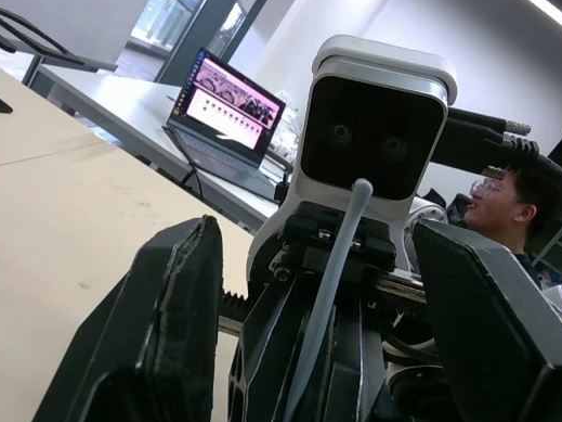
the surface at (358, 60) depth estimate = 126 mm
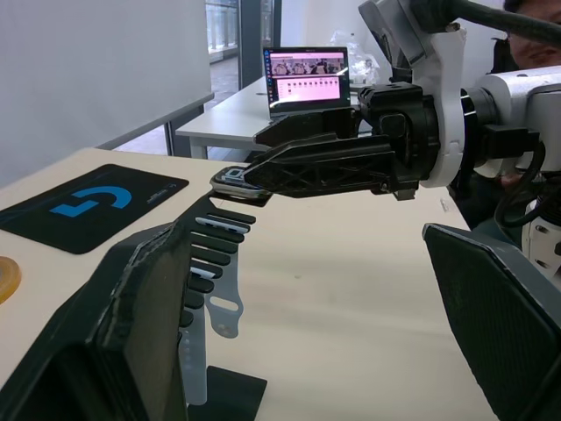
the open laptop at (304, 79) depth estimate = 1099 mm
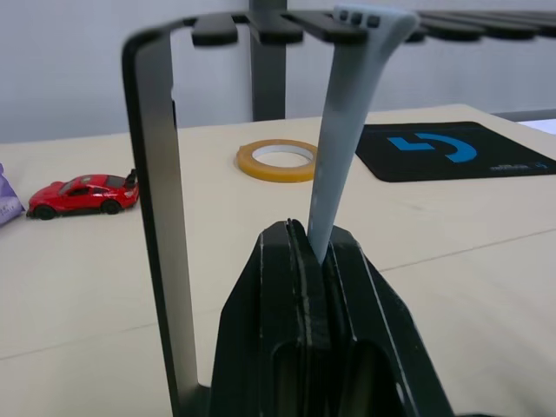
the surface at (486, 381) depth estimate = 178 mm
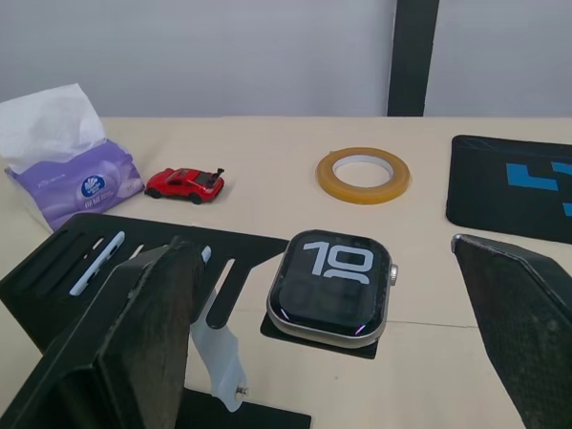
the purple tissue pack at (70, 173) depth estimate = 418 mm
